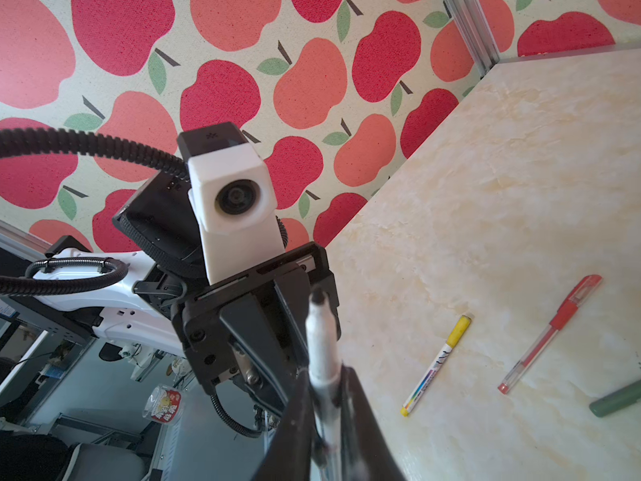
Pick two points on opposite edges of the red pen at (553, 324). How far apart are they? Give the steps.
Physical size ≈ 15.1 cm
Opposite edges: (499, 390), (596, 274)
Size in the image = sqrt((596 - 499)^2 + (390 - 274)^2) = 151 px
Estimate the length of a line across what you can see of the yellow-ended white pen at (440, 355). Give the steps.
Physical size ≈ 14.1 cm
Opposite edges: (402, 414), (467, 316)
Size in the image = sqrt((467 - 402)^2 + (414 - 316)^2) = 118 px
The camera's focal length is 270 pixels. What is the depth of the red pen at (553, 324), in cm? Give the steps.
Depth = focal length * physical size / size in the image = 270 * 15.1 / 151 = 27.0 cm
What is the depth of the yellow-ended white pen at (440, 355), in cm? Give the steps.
Depth = focal length * physical size / size in the image = 270 * 14.1 / 118 = 32.3 cm
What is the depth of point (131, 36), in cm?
49.6
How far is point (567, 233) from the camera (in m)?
0.33
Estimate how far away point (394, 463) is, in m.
0.06
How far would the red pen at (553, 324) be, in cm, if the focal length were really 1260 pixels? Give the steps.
Depth = focal length * physical size / size in the image = 1260 * 15.1 / 151 = 126.0 cm
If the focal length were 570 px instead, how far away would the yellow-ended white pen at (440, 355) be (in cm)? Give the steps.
Depth = focal length * physical size / size in the image = 570 * 14.1 / 118 = 68.1 cm
